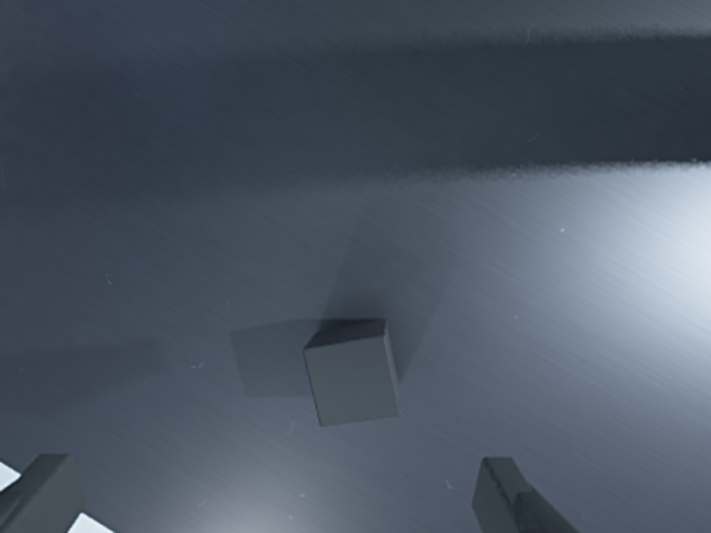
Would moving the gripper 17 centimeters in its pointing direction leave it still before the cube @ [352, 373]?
no
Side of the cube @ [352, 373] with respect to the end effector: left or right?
right
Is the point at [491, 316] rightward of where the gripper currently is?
yes
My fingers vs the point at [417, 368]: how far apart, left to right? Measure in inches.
right by 2.5
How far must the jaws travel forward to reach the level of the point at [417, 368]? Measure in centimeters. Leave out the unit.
11.7
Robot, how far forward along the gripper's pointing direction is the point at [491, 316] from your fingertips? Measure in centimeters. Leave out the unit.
11.8
